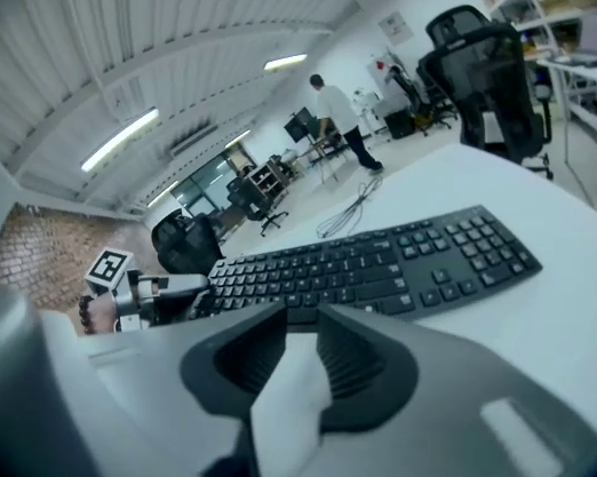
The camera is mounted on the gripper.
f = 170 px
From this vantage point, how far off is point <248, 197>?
That's 268.0 cm.
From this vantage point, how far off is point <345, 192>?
That's 233.9 cm.
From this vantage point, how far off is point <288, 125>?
That's 461.2 cm.
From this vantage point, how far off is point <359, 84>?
That's 275.5 cm.
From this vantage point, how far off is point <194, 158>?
That's 423.8 cm.
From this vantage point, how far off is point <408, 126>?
That's 219.5 cm.
